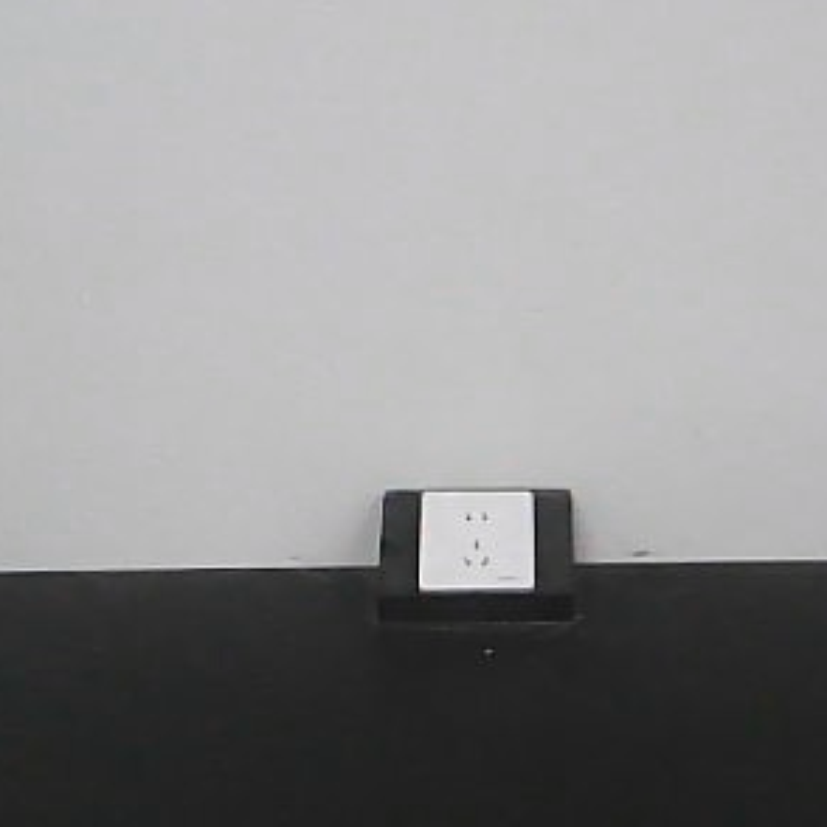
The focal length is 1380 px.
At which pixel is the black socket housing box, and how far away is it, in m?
(485, 555), 1.036 m
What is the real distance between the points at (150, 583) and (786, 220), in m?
0.566
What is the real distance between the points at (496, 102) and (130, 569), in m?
0.464
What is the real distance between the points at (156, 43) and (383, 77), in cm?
15.6
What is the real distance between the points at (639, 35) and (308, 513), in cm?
43.8
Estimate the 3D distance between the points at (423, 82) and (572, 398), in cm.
25.5
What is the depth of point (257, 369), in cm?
103.2
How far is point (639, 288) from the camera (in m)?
1.020
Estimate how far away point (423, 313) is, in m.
1.025
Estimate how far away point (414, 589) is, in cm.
102.1
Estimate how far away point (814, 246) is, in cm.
100.9
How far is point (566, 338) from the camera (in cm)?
104.1
